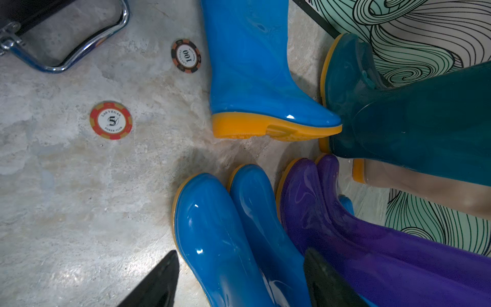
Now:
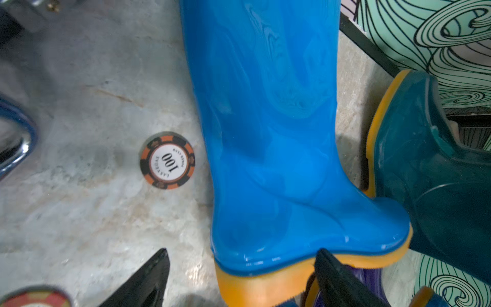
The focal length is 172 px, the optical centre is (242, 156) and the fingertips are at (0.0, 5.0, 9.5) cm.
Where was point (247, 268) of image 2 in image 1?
[229, 107]
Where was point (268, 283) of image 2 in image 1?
[241, 117]
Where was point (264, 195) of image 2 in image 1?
[240, 73]
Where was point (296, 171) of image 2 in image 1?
[260, 66]
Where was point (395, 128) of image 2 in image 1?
[337, 70]
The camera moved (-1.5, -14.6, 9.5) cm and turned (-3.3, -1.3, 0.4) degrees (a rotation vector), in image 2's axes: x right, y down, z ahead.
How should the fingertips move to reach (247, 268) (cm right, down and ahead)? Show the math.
In image 1: (229, 107)
Lens distortion: small
Without the rotation = (229, 107) rotated by (3.3, 1.3, -0.4) degrees = (232, 96)
Shift in y = 96 - 268 = -172 px
Pixels from centre = 96 - 156 = -60 px
Depth = (focal length · move down - pixels from centre · move ahead) / shift = (172 · (-14.6) - (-60) · 9.5) / (-172) = (-2511.2 - (-570)) / (-172) = -1941.2 / (-172) = 11.3 cm
Right of the camera ≈ 0.4 cm
Down from the camera ≈ 6.9 cm
From the fingertips = (right, down, depth) - fingertips = (0.4, 6.9, 11.3) - (0.0, 5.0, 9.5) = (0.4, 1.9, 1.8) cm
Would the fingertips close on that exact spot? no
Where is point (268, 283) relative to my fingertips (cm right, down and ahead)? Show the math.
In image 1: (241, 117)
Lens distortion: small
Without the rotation = (241, 117) rotated by (3.3, 1.3, -0.4) degrees = (245, 106)
Shift in y = 106 - 283 = -177 px
Pixels from centre = 106 - 156 = -50 px
Depth = (focal length · move down - pixels from centre · move ahead) / shift = (172 · (-14.6) - (-50) · 9.5) / (-177) = (-2511.2 - (-475)) / (-177) = -2036.2 / (-177) = 11.5 cm
Right of the camera ≈ 1.8 cm
Down from the camera ≈ 7.9 cm
From the fingertips = (right, down, depth) - fingertips = (1.8, 7.9, 11.5) - (0.0, 5.0, 9.5) = (1.8, 2.9, 2.0) cm
Would the fingertips close on that exact spot? no
